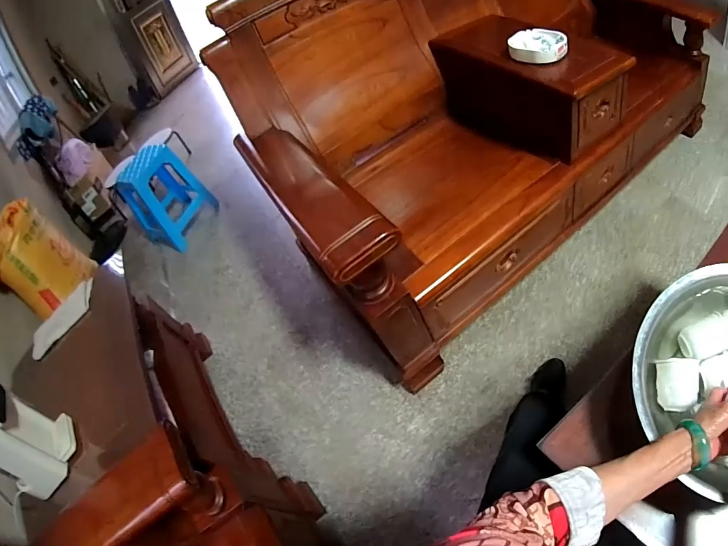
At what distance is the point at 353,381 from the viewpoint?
1.276 m

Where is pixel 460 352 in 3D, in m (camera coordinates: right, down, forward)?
(0.274, 0.233, 1.179)

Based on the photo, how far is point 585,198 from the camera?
1.109 metres

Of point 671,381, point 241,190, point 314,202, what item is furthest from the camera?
point 241,190

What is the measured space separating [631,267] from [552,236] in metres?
0.309

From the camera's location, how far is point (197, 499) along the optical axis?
715 millimetres

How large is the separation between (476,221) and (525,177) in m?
0.187

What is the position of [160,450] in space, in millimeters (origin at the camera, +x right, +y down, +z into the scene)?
(-373, 304, 628)

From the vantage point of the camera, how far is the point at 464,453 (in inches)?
41.29

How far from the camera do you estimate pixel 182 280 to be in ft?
6.385

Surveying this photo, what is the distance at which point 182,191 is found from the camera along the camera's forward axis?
87.16 inches

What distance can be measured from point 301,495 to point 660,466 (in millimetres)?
947

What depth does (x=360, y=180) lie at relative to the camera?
1285mm

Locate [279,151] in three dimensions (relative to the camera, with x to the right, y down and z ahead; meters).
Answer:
(-0.266, -0.355, 1.216)

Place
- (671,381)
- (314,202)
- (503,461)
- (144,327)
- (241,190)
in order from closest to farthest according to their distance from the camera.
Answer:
(671,381)
(503,461)
(314,202)
(144,327)
(241,190)

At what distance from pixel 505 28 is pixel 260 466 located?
4.860 feet

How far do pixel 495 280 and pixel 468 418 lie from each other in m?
0.394

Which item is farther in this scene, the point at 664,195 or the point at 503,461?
the point at 664,195

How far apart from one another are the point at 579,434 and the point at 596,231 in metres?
1.002

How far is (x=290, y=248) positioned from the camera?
176.1 centimetres

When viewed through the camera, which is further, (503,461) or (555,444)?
(503,461)

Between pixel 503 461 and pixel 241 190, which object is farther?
pixel 241 190

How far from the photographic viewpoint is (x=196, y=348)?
141.1cm
